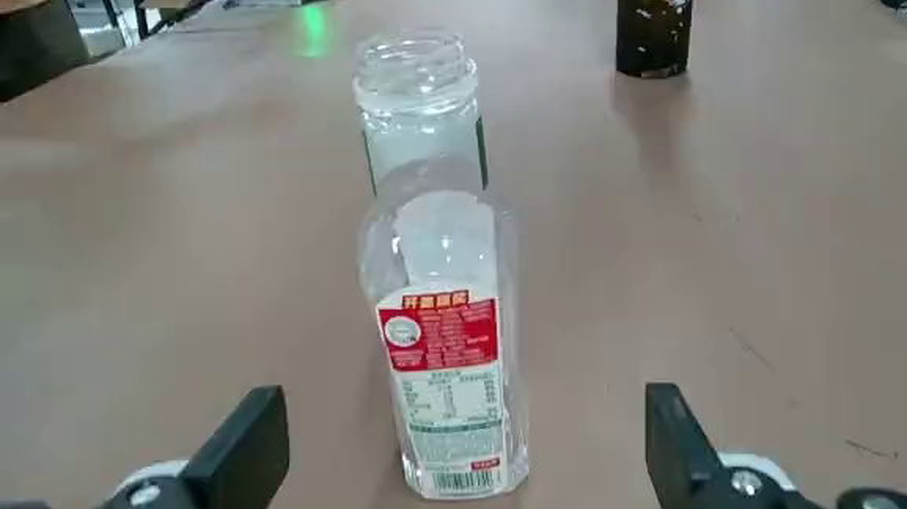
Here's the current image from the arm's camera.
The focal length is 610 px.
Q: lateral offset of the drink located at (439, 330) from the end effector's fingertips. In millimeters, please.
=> The arm's lateral step to align the jaws with the drink located at (439, 330) is 15 millimeters to the left.
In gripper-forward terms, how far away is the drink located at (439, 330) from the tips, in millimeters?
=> Ignoring sideways offset, the drink located at (439, 330) is ahead of the fingertips along the gripper's pointing direction by 60 millimeters.
